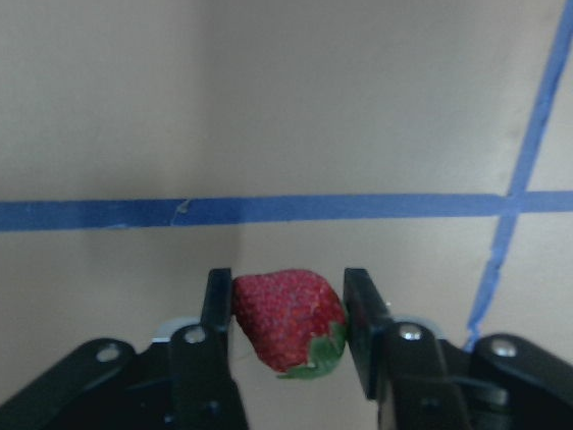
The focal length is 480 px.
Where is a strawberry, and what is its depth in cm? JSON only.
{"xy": [289, 312], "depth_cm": 14.4}
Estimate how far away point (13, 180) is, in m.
0.147
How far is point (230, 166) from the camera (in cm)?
16.3
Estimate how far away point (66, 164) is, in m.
0.150
